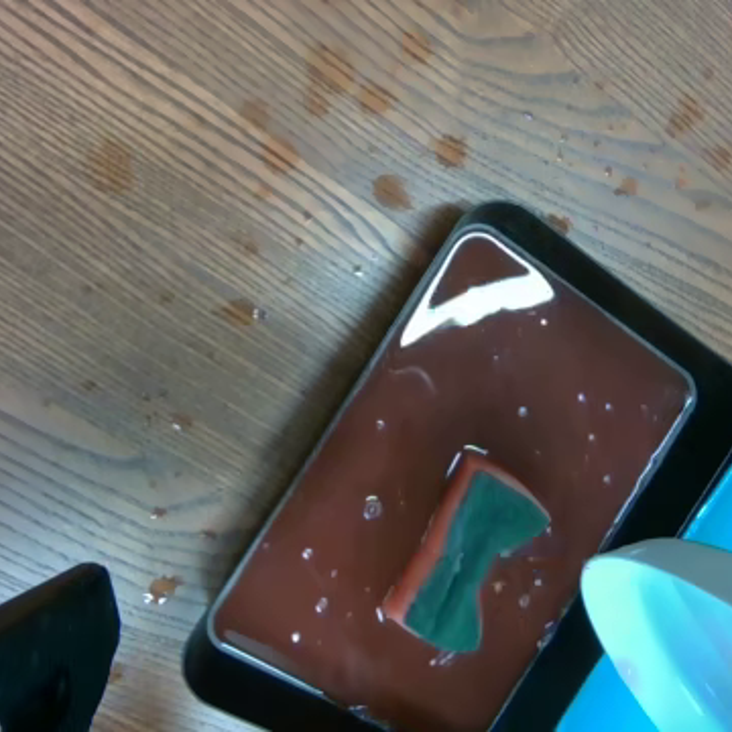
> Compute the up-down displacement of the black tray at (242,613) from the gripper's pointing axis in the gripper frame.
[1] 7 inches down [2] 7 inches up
1
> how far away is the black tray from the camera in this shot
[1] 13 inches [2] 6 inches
1
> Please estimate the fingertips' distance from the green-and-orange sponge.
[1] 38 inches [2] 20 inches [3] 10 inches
3
